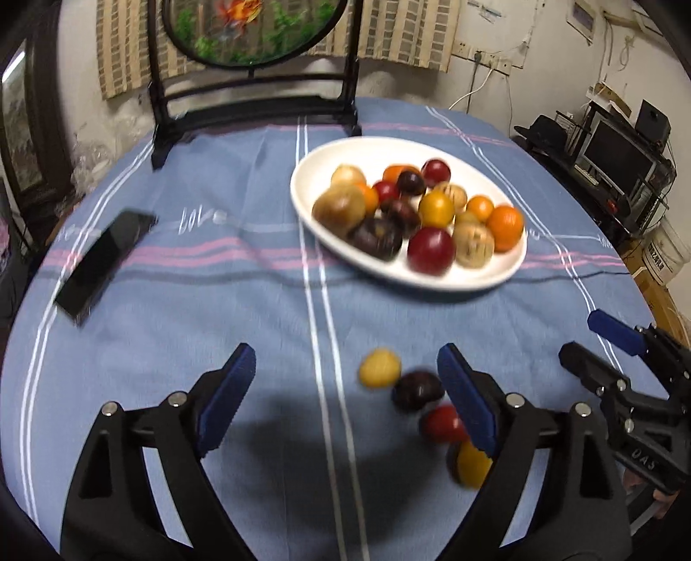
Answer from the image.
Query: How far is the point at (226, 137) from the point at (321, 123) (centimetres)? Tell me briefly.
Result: That's roughly 17.9 cm.
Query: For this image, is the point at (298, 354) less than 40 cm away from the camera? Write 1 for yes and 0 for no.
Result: 1
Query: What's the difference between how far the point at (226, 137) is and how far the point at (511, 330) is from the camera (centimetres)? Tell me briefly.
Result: 18.4 cm farther.
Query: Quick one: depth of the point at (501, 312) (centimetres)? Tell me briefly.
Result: 20.4 cm.
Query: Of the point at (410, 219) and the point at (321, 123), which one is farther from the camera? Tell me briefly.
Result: The point at (321, 123) is the more distant one.
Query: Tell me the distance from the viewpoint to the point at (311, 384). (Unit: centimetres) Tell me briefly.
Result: 16.0 cm.
